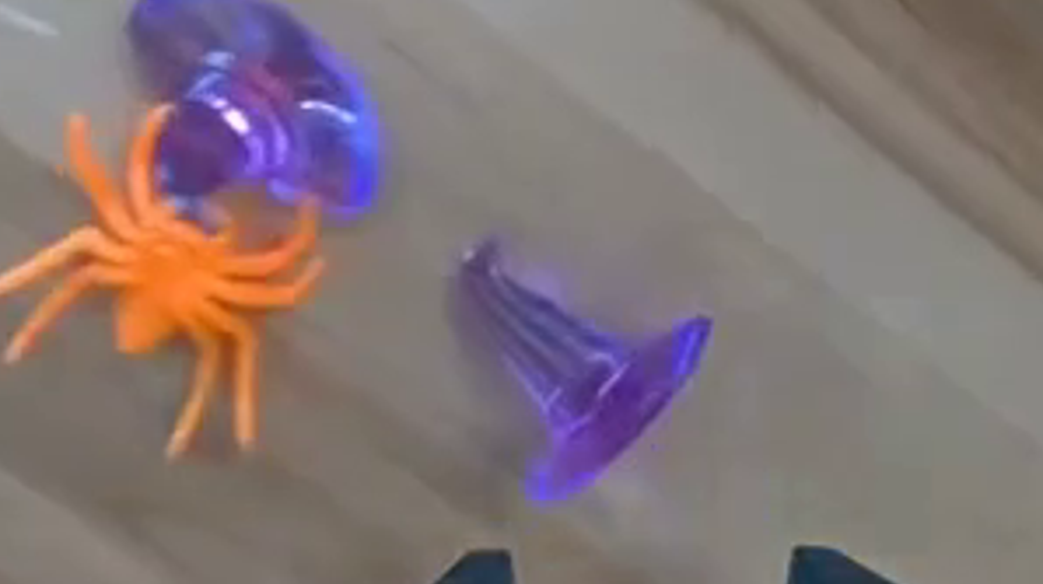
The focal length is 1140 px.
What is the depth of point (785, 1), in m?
0.09
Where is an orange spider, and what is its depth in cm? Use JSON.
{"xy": [176, 267], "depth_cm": 11.0}
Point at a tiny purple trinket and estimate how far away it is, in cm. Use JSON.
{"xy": [271, 124], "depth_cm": 10.1}
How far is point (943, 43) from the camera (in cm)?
9.3
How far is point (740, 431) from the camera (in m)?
0.11
